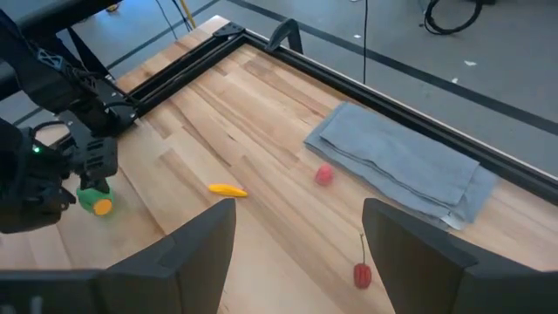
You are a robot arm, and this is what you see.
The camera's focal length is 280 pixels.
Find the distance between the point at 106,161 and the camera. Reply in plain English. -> The point at 106,161 lies at roughly 14.4 inches from the camera.
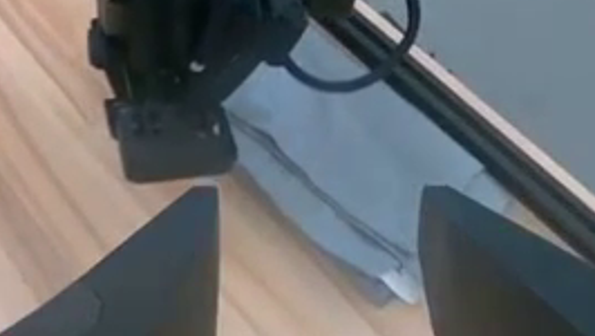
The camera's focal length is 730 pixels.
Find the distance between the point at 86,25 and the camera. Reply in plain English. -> The point at 86,25 lies at roughly 21.1 inches from the camera.
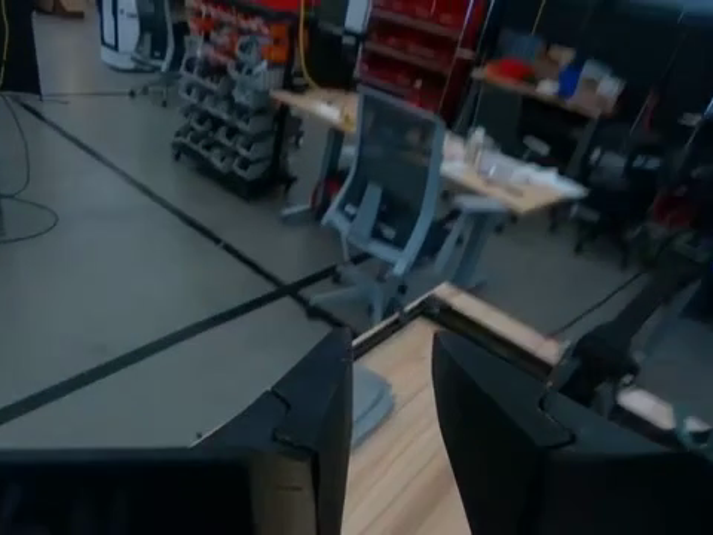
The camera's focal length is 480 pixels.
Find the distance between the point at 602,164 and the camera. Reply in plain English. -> The point at 602,164 lies at roughly 171.5 inches from the camera.
